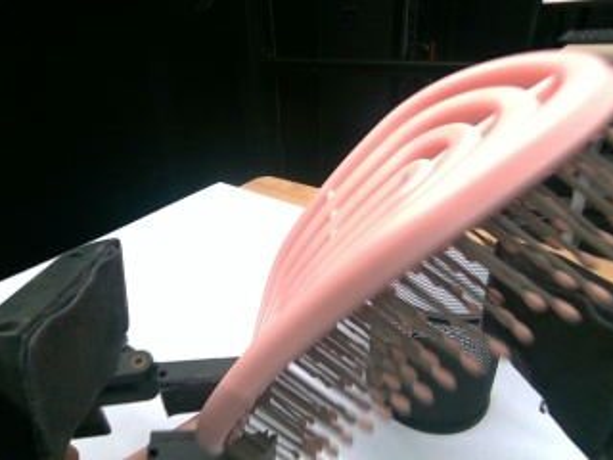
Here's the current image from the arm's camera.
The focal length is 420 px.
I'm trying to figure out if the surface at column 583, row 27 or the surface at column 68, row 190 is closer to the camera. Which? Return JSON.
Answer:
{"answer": "surface at column 68, row 190"}
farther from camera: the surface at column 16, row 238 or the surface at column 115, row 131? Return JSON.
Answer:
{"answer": "surface at column 115, row 131"}
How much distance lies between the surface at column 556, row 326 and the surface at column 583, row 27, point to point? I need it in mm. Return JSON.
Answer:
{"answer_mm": 1803}
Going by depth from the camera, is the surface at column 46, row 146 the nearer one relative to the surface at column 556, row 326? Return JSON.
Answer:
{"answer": false}
